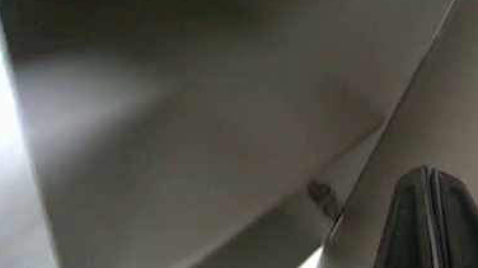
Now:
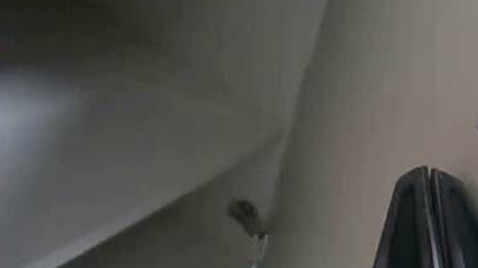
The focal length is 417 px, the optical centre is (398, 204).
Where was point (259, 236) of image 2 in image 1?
[334, 218]
